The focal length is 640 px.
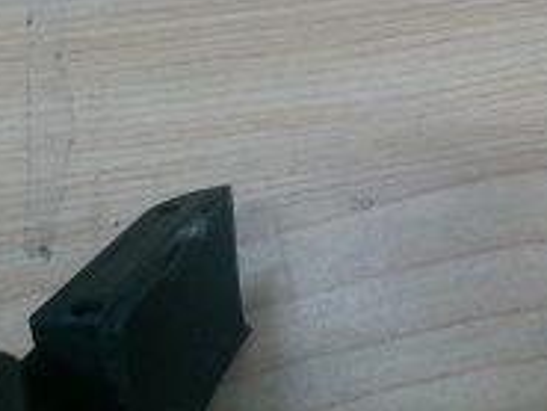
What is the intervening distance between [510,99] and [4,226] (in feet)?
0.306

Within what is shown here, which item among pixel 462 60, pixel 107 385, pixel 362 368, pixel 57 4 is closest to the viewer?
pixel 107 385

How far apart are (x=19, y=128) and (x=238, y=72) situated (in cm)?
4.2

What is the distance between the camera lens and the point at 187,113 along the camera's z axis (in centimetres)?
12.8

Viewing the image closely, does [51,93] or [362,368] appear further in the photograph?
[51,93]

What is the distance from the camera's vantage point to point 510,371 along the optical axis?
9.3 centimetres

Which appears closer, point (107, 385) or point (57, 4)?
point (107, 385)

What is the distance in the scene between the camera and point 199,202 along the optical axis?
8.9 centimetres

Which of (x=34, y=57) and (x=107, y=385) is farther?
(x=34, y=57)

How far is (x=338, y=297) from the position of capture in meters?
0.105

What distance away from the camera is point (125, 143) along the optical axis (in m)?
0.127

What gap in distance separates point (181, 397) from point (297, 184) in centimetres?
4.9

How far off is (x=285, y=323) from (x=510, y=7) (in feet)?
0.261

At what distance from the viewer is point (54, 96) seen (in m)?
0.136

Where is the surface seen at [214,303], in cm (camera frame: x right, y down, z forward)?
(-0.7, 1.3, 8.6)

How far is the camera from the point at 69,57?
0.459ft

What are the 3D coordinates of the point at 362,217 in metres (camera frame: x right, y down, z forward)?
(0.016, 0.002, 0.111)

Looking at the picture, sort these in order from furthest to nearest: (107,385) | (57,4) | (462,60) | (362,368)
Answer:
(57,4) > (462,60) > (362,368) > (107,385)

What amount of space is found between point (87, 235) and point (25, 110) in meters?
0.032

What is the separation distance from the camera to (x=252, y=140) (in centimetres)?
12.2

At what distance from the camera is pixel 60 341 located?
0.067m

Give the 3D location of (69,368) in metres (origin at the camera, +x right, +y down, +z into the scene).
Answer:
(-0.019, 0.016, 0.068)
